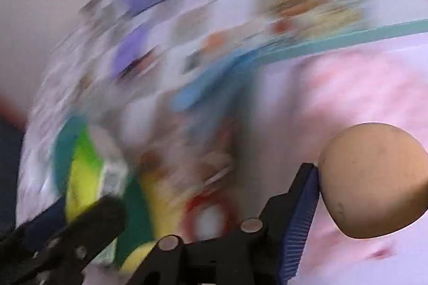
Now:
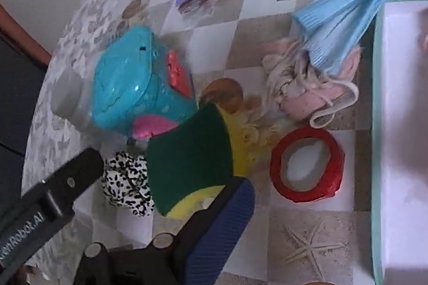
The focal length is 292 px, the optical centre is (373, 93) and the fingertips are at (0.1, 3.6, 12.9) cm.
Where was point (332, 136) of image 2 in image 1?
[223, 198]
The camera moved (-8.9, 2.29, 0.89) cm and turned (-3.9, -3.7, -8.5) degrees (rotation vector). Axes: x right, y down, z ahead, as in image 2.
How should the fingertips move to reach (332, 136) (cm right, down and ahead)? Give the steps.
Same point in image 1: (223, 198)
Lens distortion: too large to triangulate
Depth: about 20.4 cm
Right of the camera = (x - centre x) * depth / focal length = (332 - 373) * 20.4 / 292 = -2.9 cm
Down from the camera = (y - centre y) * depth / focal length = (136 - 93) * 20.4 / 292 = 3.0 cm
From the fingertips = (right, down, depth) - fingertips = (-2.9, 3.0, 20.4) - (0.1, 3.6, 12.9) = (-3.0, -0.6, 7.5) cm
Is that point where the fingertips would close? no
